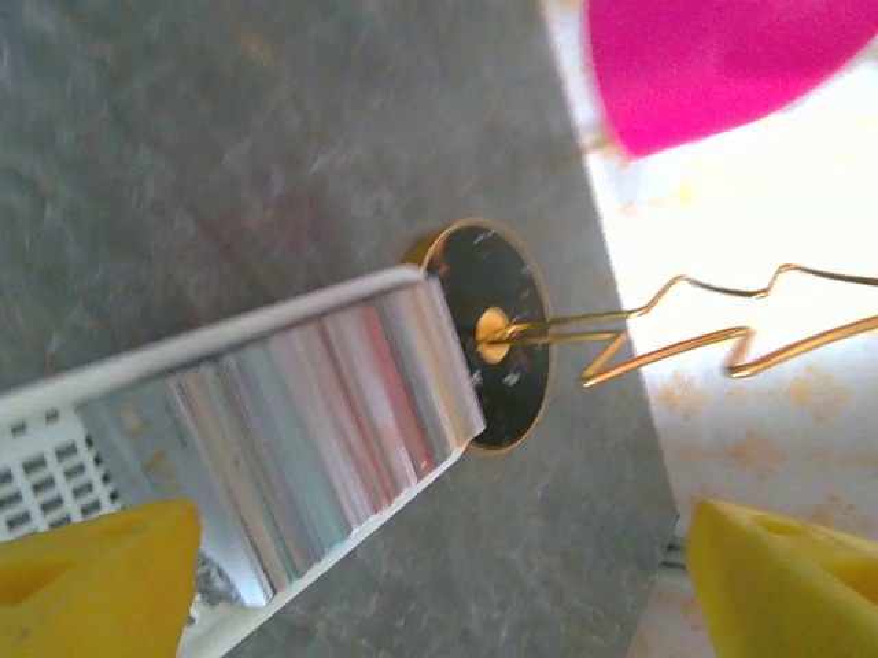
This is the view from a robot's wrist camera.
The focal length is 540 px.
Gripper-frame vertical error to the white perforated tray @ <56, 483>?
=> down: 2.3 inches
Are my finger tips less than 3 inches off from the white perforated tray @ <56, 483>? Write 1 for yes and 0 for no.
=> 0
